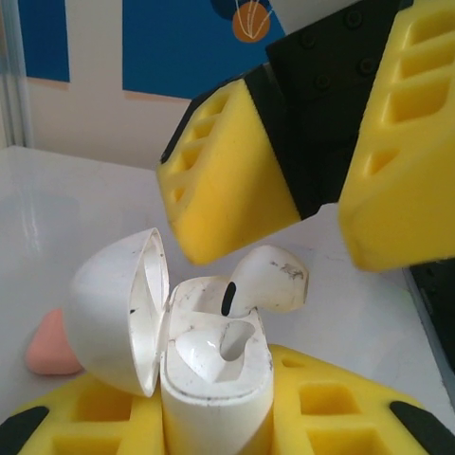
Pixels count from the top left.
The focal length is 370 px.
Compared to the white earbud at x=270, y=279, does the charging case at x=133, y=336 lie to the left or the right in this wrist-camera image? Answer: left
Can you confirm whether the white earbud at x=270, y=279 is narrower than 3.5 centimetres? Answer: yes
